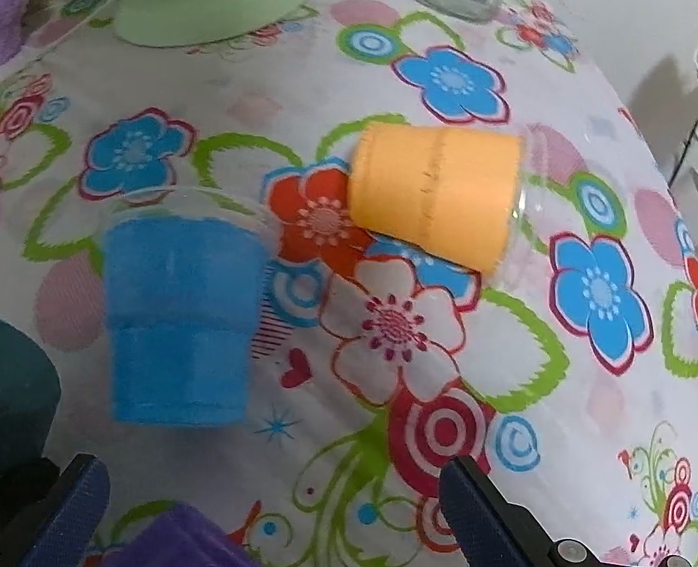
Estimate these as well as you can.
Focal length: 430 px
Q: distance camera the spot at (223, 45)
Reply in plain English.
A: About 0.287 m from the camera.
Q: What's the depth to the spot at (262, 320)? Reply in plain English.
A: The camera is 0.197 m from the spot at (262, 320).
Q: Is the spot at (76, 34) nearer to the camera than the spot at (45, 327), or the other way round? Reply in plain English.
A: I'd say the spot at (45, 327).
Q: Please report the distance between the lens and the spot at (473, 191). Reply in plain English.
A: Estimated at 0.167 m.
